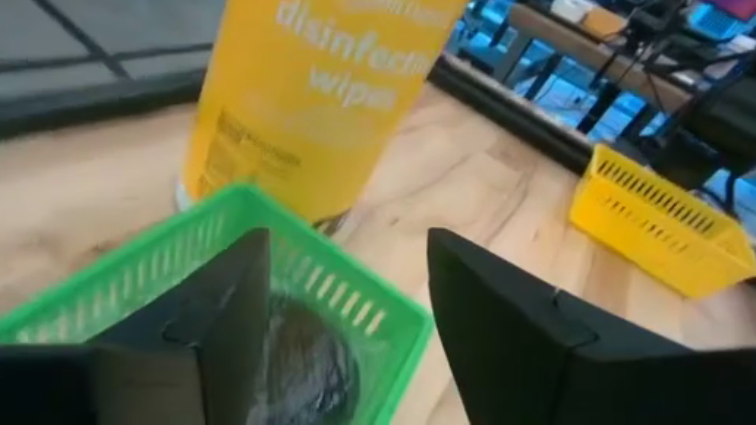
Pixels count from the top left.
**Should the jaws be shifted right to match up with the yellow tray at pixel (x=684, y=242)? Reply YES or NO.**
YES.

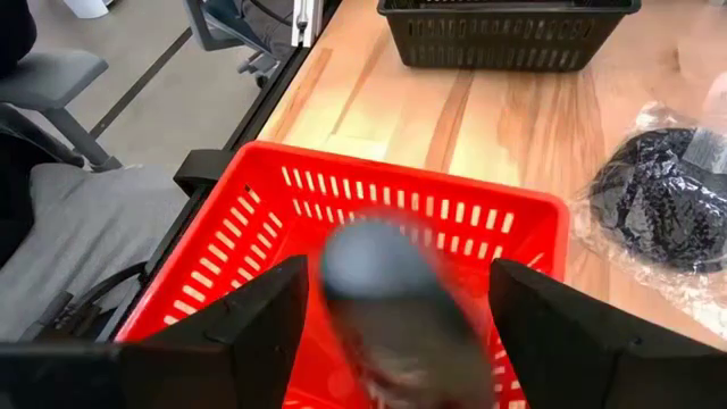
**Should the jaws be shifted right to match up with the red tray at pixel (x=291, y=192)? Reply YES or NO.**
NO.

